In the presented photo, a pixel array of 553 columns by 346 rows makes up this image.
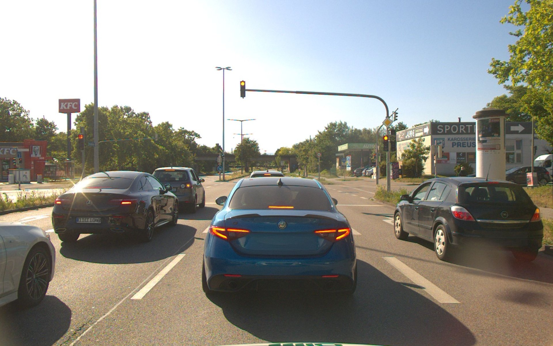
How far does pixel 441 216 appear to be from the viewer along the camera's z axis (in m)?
8.49

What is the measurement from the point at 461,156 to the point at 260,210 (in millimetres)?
55460

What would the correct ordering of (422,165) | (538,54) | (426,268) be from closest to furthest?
(426,268) < (538,54) < (422,165)

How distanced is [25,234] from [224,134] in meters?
57.2

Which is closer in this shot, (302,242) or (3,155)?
(302,242)

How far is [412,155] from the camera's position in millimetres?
53241

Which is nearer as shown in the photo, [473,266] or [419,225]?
[473,266]

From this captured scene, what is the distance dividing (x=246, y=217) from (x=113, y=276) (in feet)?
8.90

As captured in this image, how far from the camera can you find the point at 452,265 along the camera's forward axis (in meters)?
7.85

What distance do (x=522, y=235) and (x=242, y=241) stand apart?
5107 millimetres

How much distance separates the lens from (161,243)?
9.71m

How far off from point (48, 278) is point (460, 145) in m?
56.4

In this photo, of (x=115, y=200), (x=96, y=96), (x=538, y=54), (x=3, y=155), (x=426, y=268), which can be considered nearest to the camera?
(x=426, y=268)

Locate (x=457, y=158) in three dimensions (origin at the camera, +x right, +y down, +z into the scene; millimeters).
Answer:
(21316, -1370, 56134)

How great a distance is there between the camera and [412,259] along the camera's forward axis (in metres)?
8.41

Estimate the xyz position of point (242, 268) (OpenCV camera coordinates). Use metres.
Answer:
(-0.41, 0.99, 4.94)

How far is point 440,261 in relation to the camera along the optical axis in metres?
8.11

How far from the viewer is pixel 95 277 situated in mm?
6615

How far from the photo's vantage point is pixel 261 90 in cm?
2511

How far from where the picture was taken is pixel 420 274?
707 cm

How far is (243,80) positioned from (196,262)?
17980mm

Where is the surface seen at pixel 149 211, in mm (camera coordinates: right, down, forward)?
(-2740, 814, 9699)

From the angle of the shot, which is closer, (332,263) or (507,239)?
(332,263)
